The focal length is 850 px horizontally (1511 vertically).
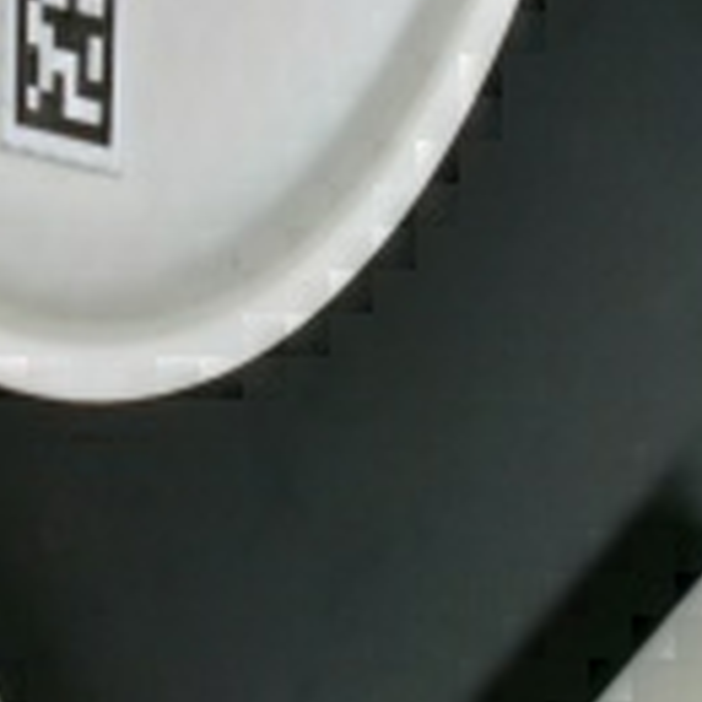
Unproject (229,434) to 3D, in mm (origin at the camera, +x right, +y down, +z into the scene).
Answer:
(-28, 11, 198)

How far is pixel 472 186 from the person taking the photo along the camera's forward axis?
0.192 meters

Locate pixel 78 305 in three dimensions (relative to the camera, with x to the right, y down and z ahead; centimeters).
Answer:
(-6.0, -0.6, 18.8)

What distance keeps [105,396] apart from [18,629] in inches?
1.84

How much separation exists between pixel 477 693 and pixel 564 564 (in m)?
0.028

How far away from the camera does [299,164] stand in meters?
0.182

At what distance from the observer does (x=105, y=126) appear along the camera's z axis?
182 mm

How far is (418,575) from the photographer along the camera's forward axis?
205 mm

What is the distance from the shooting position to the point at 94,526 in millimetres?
200

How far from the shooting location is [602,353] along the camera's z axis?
198 mm

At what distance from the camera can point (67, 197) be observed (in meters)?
0.184

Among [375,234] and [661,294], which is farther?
[661,294]

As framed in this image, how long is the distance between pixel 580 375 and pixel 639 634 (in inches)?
1.65

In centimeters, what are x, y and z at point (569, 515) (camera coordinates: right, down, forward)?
(5.2, 2.2, 20.5)

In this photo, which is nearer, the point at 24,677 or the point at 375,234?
the point at 375,234

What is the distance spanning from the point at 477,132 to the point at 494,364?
1.20 inches

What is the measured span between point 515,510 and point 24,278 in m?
0.116

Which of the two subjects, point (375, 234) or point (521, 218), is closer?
point (375, 234)

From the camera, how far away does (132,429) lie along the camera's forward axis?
19.7cm

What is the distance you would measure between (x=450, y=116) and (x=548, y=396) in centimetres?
4.8

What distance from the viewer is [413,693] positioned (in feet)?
0.690
